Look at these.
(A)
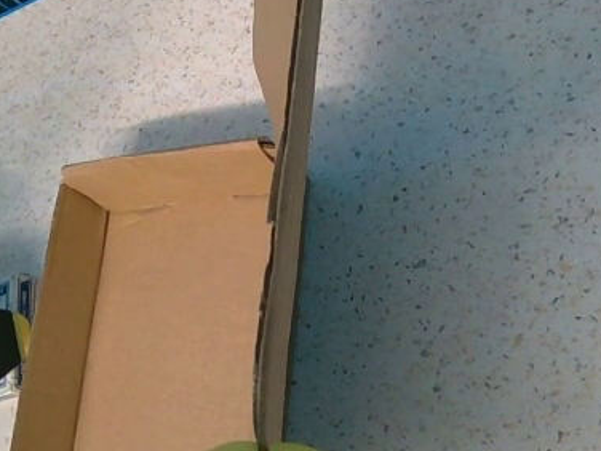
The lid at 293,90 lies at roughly 10.0 cm from the camera.
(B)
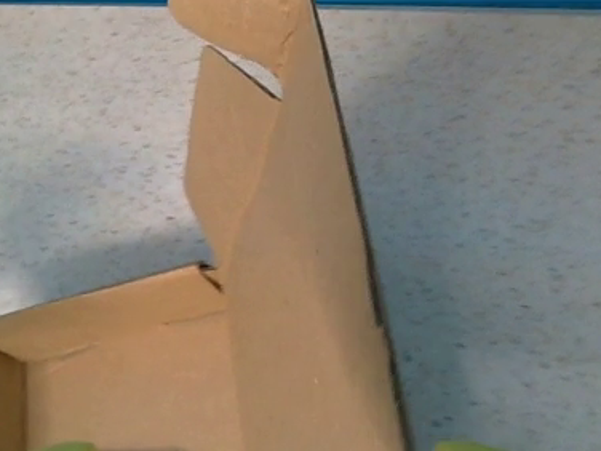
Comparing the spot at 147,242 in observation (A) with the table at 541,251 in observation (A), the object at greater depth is the spot at 147,242 in observation (A).
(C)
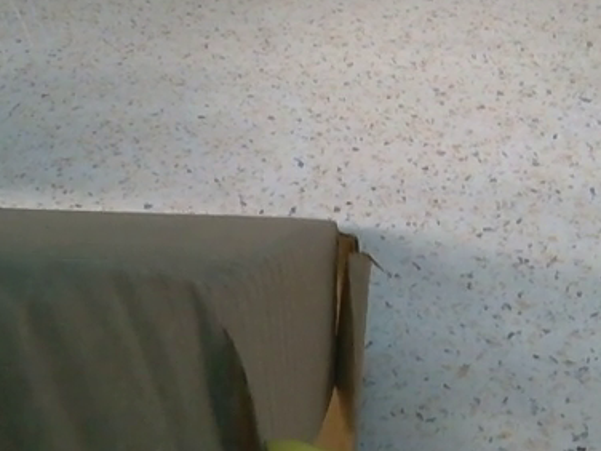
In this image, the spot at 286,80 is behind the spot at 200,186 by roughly 5.2 cm.
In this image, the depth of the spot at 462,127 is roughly 31.8 cm.
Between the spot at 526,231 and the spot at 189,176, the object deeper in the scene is the spot at 189,176.
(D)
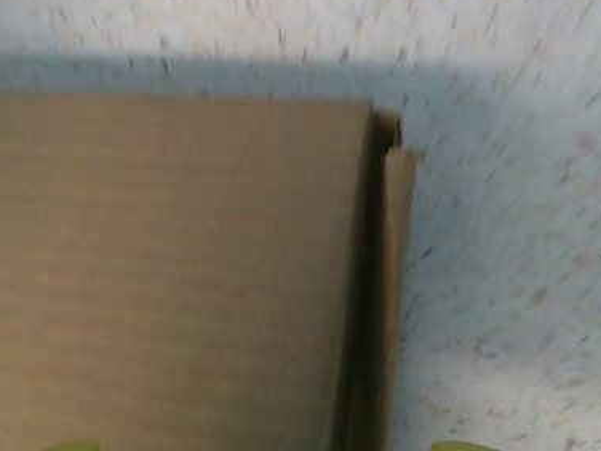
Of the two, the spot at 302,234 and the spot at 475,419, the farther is the spot at 475,419.
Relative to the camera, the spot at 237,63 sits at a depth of 23.6 cm.
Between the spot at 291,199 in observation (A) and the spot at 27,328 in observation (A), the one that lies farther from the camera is the spot at 27,328 in observation (A).
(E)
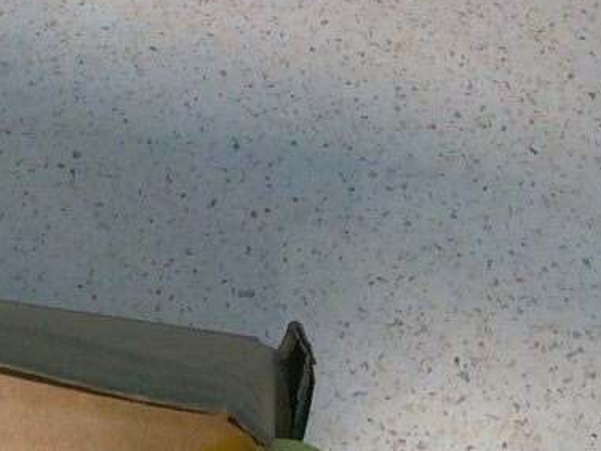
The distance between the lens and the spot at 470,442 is 26.7 cm.
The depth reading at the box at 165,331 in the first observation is 38.9 cm.
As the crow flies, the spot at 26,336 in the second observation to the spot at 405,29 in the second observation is 30.8 cm.
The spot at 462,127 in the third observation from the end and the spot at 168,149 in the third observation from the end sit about 15.1 cm from each other.
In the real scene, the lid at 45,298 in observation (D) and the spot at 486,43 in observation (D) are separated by 16.5 cm, point to point.
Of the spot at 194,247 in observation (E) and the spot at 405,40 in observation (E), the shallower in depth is the spot at 194,247 in observation (E).
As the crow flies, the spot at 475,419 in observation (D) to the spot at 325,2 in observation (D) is 15.5 cm.
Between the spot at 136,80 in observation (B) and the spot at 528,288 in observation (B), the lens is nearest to the spot at 528,288 in observation (B).
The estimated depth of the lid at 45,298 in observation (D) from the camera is 15.8 cm.
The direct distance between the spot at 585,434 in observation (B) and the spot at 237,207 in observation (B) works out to 19.7 cm.
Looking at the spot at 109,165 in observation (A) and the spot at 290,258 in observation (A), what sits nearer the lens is the spot at 290,258 in observation (A).
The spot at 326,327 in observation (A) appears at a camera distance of 33.5 cm.
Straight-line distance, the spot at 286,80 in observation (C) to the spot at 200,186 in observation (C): 9.2 cm.
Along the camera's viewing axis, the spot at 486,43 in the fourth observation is 22.0 cm out.
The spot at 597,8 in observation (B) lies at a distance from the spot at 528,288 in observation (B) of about 17.2 cm.
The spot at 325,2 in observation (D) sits 23.6 cm from the camera.
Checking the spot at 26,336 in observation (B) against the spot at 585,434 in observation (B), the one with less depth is the spot at 585,434 in observation (B).
